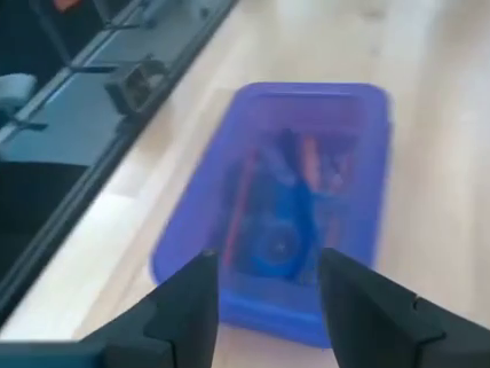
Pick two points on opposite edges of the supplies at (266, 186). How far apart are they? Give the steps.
Physical size ≈ 13.9 cm
Endpoints: (204, 153), (375, 244)
Size in pixels = √((375 - 204)² + (244 - 153)²) = 194 px
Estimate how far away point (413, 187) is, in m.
0.295
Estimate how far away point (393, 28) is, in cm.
43.9
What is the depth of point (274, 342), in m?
0.242
